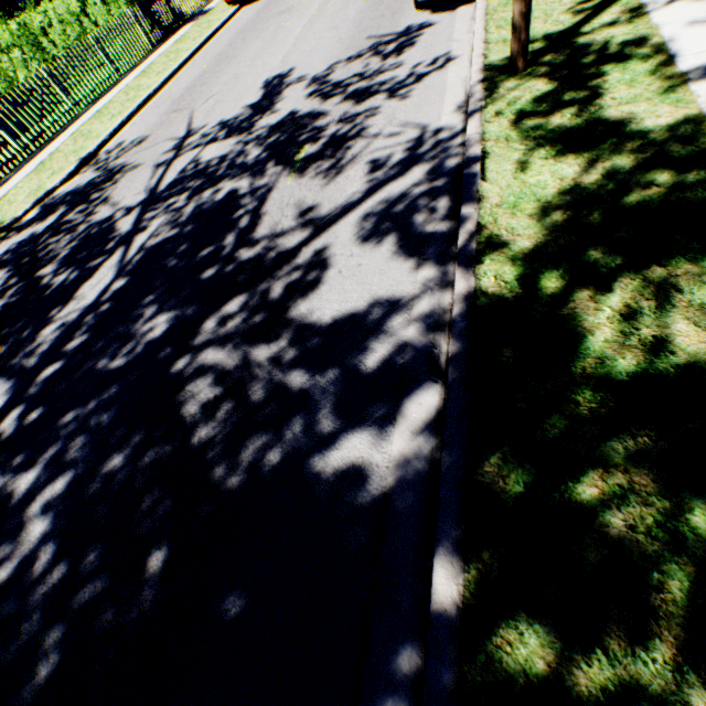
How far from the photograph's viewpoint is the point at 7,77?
1650cm

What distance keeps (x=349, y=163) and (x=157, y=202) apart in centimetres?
346

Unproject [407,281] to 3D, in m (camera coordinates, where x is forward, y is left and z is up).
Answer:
(3.34, -0.52, 0.67)

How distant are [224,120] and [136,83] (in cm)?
713

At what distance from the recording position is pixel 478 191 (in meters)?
3.56

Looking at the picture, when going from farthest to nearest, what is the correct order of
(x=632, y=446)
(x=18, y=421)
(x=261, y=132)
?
(x=261, y=132) > (x=18, y=421) > (x=632, y=446)

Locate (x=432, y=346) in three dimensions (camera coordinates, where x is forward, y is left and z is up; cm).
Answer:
(287, -65, 5)

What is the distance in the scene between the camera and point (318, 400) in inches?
114

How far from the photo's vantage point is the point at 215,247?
4648 millimetres

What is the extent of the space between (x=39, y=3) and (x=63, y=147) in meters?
26.9

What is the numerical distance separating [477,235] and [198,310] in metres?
3.07

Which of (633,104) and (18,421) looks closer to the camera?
(633,104)

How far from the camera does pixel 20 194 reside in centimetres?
833

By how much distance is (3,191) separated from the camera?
29.4 feet

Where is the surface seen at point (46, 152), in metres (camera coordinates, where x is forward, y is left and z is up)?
(9.84, 8.53, 5.58)

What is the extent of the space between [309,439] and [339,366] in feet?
2.18

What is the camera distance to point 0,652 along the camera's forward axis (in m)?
2.52

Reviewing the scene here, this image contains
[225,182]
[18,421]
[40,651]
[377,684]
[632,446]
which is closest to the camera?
[377,684]

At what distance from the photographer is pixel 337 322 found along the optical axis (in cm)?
331

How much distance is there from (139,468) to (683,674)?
3.62m

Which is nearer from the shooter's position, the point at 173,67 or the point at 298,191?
the point at 298,191

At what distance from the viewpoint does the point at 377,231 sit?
3.88 metres

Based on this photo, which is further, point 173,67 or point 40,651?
point 173,67
